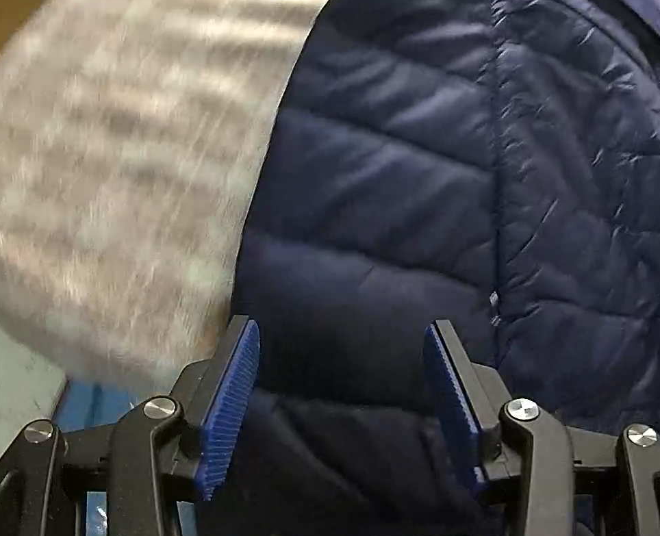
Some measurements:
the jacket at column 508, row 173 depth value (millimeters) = 189
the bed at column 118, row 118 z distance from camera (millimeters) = 167
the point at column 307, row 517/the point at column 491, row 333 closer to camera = point at column 307, row 517
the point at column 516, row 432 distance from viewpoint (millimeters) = 73
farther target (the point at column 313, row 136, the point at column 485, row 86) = point at column 485, row 86
